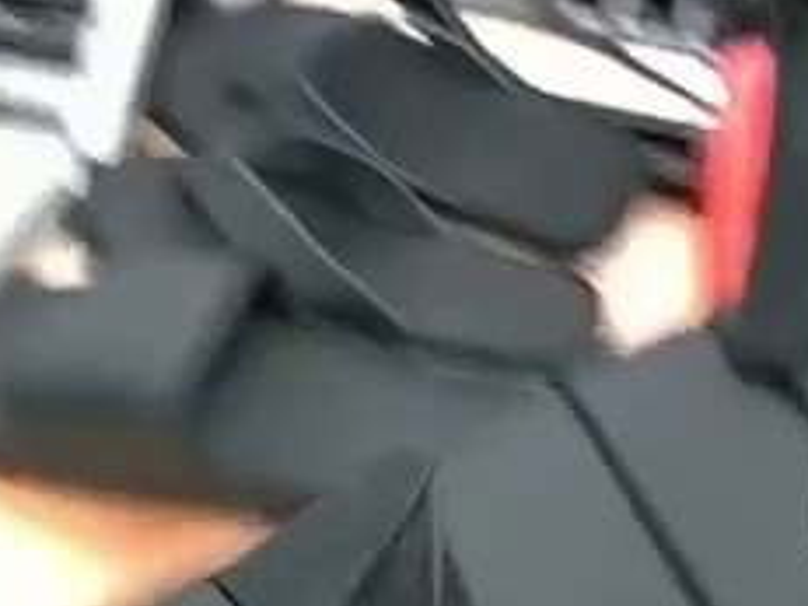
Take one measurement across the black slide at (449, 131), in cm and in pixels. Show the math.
True size ≈ 27.3 cm
Opposite edges: (166, 51), (640, 185)
Apparent size = sqrt((640 - 166)^2 + (185 - 51)^2) = 493 px
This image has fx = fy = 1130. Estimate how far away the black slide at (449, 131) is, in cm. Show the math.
Distance from the camera = focal length * true size / apparent size = 1130 * 27.3 / 493 = 62.6 cm
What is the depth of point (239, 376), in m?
0.480
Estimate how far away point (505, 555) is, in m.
0.141
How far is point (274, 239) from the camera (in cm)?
51.7
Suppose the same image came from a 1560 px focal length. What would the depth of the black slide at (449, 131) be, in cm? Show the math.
Distance from the camera = focal length * true size / apparent size = 1560 * 27.3 / 493 = 86.4 cm
